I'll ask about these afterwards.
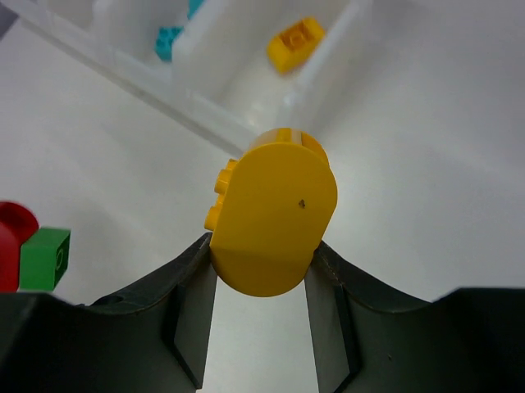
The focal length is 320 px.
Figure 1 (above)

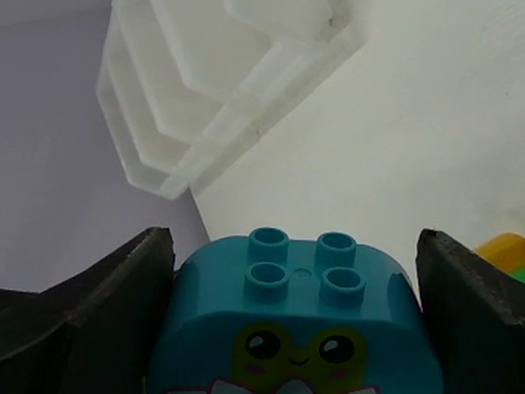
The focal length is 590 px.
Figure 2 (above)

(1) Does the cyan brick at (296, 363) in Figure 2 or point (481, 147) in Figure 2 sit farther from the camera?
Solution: That's point (481, 147) in Figure 2.
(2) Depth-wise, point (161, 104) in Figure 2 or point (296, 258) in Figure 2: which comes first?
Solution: Going with point (296, 258) in Figure 2.
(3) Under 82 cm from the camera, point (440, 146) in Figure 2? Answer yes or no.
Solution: yes
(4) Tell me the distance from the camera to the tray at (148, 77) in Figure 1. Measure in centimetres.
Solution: It's roughly 33.6 cm from the lens.
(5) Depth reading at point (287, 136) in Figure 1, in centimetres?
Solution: Maybe 11.7 cm.
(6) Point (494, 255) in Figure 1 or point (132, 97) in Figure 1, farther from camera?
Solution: I think point (132, 97) in Figure 1.
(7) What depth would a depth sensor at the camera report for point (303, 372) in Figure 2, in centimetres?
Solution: It's about 11.7 cm away.
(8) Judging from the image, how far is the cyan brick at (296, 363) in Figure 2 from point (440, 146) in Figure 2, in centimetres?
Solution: That's roughly 25.7 cm.
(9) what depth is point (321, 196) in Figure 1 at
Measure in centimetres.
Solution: Point (321, 196) in Figure 1 sits about 11.0 cm away.
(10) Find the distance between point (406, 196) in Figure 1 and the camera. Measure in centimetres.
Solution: Roughly 27.9 cm from the viewpoint.
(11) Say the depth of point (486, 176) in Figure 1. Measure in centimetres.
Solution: That's 26.7 cm.
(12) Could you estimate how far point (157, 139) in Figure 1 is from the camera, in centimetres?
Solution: Roughly 36.0 cm from the viewpoint.
